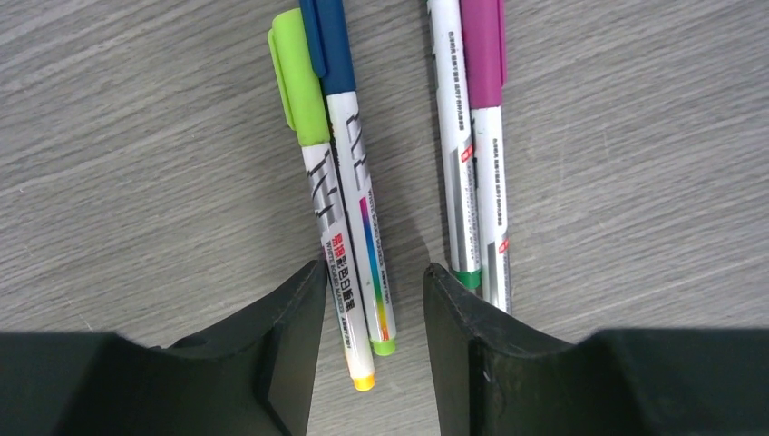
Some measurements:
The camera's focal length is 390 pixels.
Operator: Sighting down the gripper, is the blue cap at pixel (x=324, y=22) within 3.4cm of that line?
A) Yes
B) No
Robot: B) No
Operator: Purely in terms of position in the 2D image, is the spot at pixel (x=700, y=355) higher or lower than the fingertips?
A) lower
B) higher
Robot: A) lower
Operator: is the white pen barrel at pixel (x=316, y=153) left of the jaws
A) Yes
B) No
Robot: A) Yes
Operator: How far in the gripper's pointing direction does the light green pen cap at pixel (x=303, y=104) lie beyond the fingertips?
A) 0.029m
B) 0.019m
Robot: A) 0.029m
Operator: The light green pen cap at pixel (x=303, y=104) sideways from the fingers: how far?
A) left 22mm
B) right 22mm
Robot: A) left 22mm
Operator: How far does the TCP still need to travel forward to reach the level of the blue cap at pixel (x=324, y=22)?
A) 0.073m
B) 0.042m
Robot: B) 0.042m
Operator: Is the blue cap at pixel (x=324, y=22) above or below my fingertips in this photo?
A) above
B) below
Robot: A) above
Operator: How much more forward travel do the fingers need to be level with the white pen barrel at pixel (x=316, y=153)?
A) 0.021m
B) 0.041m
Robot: A) 0.021m
